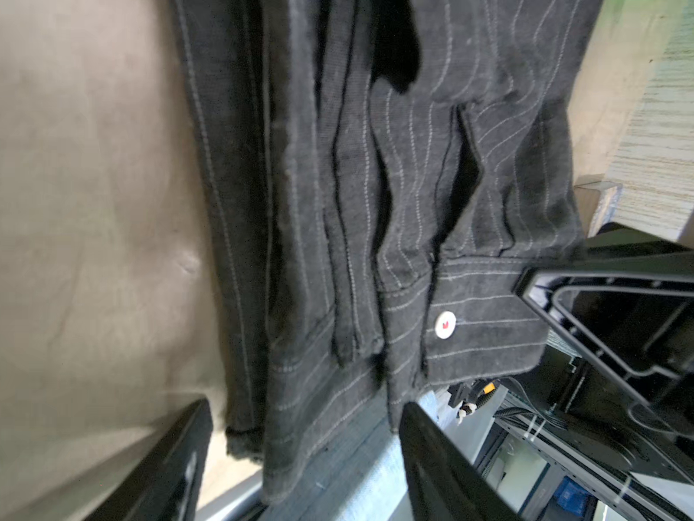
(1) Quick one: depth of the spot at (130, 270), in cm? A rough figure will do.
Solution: About 6 centimeters
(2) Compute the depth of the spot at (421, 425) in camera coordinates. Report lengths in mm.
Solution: About 89 millimeters
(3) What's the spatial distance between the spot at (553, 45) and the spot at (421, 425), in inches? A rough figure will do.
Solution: About 5 inches
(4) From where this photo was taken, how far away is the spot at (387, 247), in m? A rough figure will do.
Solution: About 0.10 meters
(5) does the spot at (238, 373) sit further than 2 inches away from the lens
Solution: Yes
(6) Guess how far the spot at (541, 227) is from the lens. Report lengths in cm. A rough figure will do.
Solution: About 14 centimeters
